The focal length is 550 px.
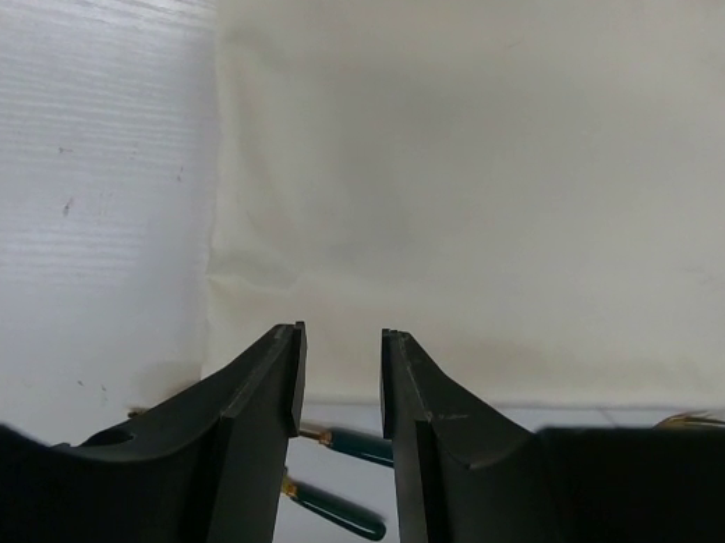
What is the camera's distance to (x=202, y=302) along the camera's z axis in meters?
0.273

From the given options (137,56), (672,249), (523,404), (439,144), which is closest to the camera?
(137,56)

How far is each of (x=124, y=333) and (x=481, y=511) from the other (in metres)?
0.259

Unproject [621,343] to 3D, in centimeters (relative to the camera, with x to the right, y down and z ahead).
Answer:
(16.0, 4.5, 33.7)

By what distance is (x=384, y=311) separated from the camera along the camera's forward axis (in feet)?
0.964

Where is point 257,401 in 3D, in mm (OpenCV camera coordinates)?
(-20, 24, 102)

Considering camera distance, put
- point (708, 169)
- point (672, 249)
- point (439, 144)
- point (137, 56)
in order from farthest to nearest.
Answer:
point (672, 249) > point (708, 169) > point (439, 144) > point (137, 56)

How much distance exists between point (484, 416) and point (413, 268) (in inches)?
7.89

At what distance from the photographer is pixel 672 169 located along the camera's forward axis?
0.284m

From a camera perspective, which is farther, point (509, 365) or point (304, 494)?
point (304, 494)

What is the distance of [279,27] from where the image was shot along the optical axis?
22.0 cm

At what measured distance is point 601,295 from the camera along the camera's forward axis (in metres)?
0.316

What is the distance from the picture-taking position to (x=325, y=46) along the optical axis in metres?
0.226

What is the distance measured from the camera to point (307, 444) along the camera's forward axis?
334mm

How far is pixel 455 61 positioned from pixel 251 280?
138 millimetres

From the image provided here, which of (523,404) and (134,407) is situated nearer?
(134,407)

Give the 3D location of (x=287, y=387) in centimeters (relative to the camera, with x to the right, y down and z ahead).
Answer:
(-1.9, 3.0, 13.9)

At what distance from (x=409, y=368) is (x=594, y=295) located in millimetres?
240

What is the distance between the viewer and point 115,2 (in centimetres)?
20.6

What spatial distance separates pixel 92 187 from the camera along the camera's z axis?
23.7 cm

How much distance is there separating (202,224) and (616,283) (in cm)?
23.0

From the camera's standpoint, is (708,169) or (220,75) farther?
(708,169)

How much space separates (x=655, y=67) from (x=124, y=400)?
0.315 meters
